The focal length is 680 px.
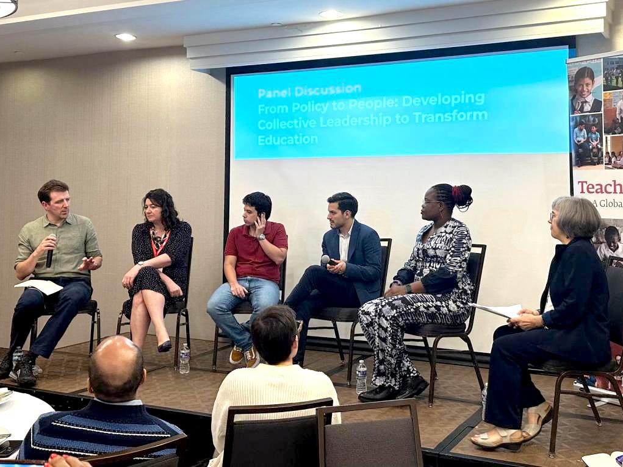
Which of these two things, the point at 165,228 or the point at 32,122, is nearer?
the point at 165,228

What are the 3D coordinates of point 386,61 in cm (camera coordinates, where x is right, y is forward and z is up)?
(56, 508, 128)

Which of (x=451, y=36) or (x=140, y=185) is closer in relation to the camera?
(x=451, y=36)

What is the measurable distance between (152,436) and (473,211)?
11.3 ft

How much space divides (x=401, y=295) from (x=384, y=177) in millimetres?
1419

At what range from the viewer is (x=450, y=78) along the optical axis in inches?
192

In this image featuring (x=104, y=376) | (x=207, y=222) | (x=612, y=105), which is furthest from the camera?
(x=207, y=222)

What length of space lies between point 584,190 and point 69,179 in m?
4.50

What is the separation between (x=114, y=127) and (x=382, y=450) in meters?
4.84

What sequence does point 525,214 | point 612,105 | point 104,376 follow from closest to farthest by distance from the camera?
point 104,376, point 612,105, point 525,214

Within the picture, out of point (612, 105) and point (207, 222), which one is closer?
point (612, 105)

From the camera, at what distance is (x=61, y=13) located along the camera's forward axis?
509 cm

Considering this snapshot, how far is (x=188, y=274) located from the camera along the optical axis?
493cm

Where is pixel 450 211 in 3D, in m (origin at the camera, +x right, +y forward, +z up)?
(0.82, 4.05, 0.13)

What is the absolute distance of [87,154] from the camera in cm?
625

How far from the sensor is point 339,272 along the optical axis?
426 centimetres

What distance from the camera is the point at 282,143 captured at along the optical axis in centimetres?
545

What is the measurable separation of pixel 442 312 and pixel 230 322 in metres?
1.44

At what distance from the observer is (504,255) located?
4.71 meters

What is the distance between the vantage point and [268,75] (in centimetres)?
553

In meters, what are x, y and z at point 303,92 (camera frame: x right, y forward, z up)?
(-0.06, 5.40, 1.11)

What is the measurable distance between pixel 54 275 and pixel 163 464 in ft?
11.2

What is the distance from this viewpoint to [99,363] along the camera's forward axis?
6.11 feet
